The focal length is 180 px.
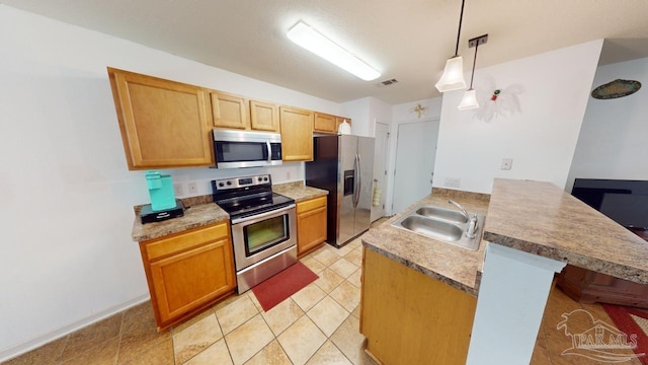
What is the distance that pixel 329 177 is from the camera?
265 cm

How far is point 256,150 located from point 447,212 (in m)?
2.11

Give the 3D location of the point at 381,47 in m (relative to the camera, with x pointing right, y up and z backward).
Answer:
(0.51, 1.21, -1.63)

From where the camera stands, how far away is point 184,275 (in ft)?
5.02

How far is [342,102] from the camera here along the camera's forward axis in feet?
11.1

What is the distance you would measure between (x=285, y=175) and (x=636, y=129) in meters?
3.80

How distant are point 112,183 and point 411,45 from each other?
288cm

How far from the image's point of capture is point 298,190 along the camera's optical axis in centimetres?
276

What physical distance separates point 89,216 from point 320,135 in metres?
2.62

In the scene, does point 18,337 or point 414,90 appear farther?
point 414,90

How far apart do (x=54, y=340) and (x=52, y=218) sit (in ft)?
3.25

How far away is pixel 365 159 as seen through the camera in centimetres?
279

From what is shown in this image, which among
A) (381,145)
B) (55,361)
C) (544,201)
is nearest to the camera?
(544,201)

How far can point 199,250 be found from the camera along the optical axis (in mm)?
1572

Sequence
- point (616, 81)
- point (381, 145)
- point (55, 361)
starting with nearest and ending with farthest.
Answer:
point (55, 361), point (616, 81), point (381, 145)

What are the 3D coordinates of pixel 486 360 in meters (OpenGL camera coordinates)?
(0.60, -0.65, -0.67)

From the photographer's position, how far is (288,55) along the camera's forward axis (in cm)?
176

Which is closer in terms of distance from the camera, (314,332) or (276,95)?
(314,332)

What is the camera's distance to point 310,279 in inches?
82.7

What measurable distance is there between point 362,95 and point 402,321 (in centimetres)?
295

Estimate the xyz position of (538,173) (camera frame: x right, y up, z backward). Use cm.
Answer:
(216, 9, -183)

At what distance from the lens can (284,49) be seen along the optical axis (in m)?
1.67

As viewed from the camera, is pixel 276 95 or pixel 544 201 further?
pixel 276 95
